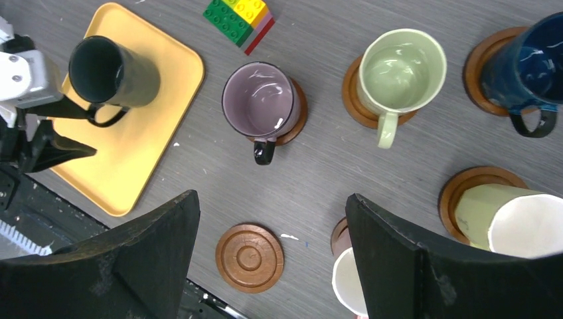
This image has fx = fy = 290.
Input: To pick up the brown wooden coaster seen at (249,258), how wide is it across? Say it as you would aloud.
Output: four inches
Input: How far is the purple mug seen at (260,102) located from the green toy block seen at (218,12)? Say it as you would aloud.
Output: five inches
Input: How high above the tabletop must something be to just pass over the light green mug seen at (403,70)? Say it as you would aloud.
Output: four inches
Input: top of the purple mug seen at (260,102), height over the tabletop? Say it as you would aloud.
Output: four inches
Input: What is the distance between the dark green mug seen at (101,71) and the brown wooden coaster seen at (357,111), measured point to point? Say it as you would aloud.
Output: fifteen inches
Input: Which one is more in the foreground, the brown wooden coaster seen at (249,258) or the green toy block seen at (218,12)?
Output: the green toy block
